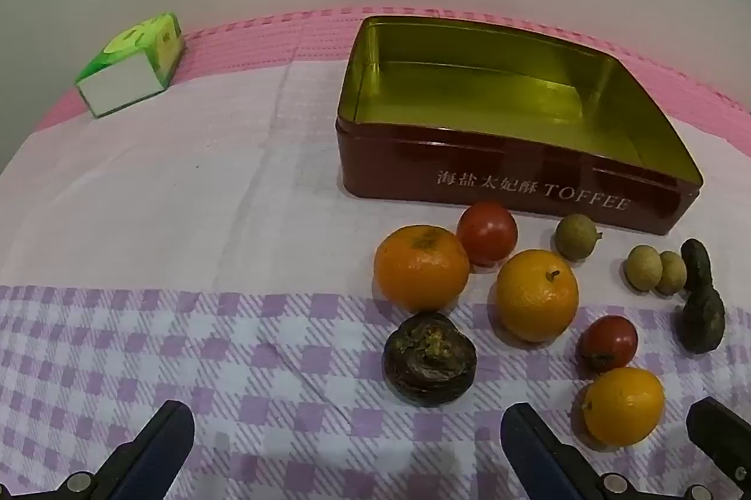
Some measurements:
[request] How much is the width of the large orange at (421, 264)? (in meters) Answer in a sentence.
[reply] I'd estimate 0.039 m.
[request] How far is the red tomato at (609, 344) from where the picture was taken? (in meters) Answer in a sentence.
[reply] The red tomato at (609, 344) sits about 0.128 m away.
